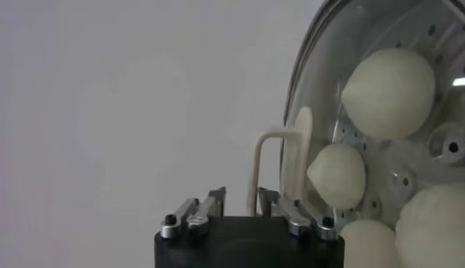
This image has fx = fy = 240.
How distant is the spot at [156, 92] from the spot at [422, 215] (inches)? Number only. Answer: 18.6
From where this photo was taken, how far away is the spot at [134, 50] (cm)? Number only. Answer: 48.8
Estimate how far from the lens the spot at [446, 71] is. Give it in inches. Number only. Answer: 6.8
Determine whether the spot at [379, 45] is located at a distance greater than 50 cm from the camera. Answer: Nope.
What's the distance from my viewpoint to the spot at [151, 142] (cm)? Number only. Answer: 51.5
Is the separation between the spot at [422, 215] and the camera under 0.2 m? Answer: Yep.
